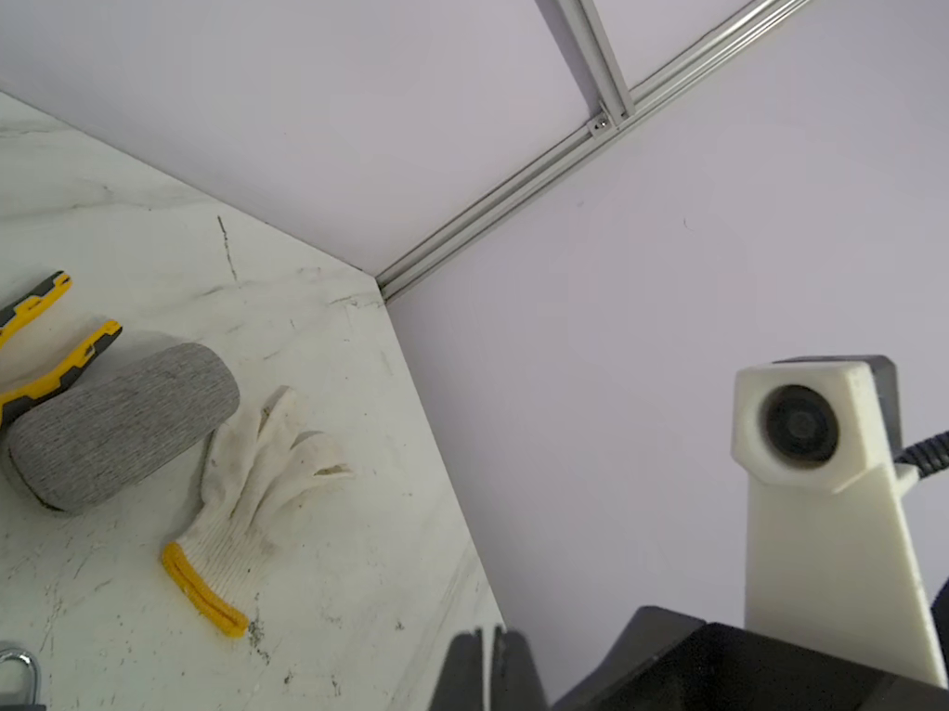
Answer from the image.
**Question:** In the camera image, which way should you move to go from the grey felt-like cylinder located at (115, 427) toward the glove, left or right?
[1] left [2] right
**Answer:** 2

**Question:** If the photo were cut along a vertical line running between the grey felt-like cylinder located at (115, 427) and the glove, which piece would hold the grey felt-like cylinder located at (115, 427), the left or right one?
[1] right [2] left
**Answer:** 2

